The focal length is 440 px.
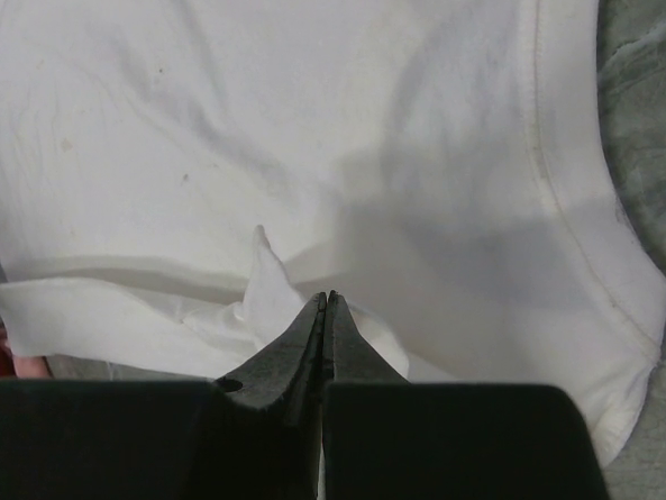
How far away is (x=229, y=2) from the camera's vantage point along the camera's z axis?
253 mm

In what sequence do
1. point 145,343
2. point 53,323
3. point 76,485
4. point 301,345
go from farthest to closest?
point 53,323 > point 145,343 > point 301,345 > point 76,485

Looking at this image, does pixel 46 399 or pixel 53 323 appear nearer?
pixel 46 399

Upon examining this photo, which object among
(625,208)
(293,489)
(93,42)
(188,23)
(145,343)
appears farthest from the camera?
(145,343)

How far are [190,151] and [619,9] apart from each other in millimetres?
254

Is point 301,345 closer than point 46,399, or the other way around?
point 46,399

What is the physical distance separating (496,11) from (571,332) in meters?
0.145

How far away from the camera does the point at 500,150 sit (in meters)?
0.195

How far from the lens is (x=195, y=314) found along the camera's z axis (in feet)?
1.133

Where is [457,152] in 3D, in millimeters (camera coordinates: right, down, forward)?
(59, -46, 206)

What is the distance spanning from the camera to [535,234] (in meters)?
0.198

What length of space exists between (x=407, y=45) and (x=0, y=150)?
47.4cm

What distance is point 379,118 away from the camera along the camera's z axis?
223 mm

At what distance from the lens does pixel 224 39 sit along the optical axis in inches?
10.35

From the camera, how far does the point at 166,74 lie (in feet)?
0.978

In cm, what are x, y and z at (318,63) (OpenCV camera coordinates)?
(-0.8, -9.9, 23.3)

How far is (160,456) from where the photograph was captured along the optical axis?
0.101 feet

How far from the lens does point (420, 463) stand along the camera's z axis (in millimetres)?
30

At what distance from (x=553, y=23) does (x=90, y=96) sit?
1.101 feet

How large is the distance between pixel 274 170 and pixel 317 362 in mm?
196

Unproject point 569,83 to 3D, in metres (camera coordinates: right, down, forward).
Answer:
(0.095, -0.067, 0.173)

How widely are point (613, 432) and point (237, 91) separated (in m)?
0.273

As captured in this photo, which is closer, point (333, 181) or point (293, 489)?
point (293, 489)
